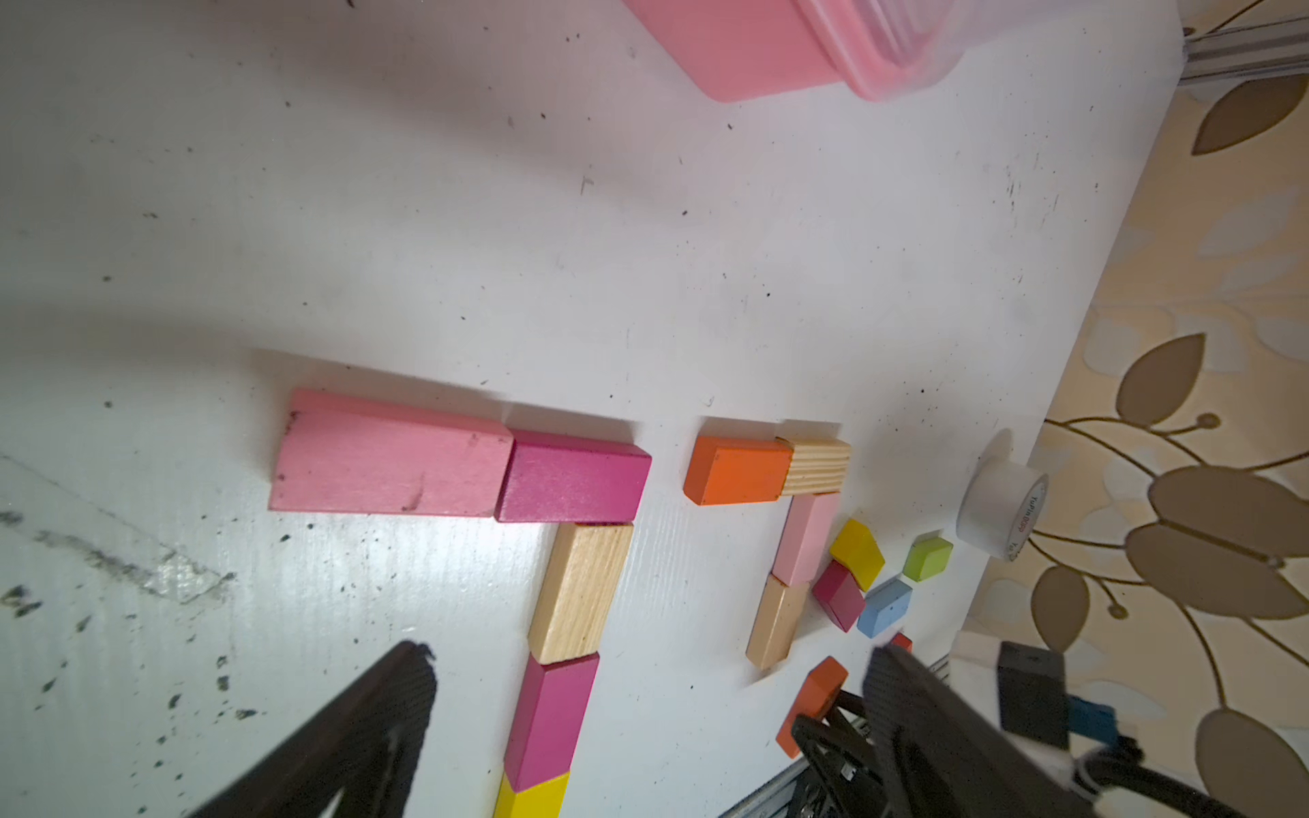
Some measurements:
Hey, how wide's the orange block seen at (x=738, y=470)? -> 3.2 cm.
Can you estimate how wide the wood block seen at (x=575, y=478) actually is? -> 3.1 cm.
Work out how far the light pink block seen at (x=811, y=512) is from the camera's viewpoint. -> 28.0 cm.
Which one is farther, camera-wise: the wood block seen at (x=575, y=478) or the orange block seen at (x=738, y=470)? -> The orange block.
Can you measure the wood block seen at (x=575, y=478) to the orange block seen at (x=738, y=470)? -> 9.1 cm.
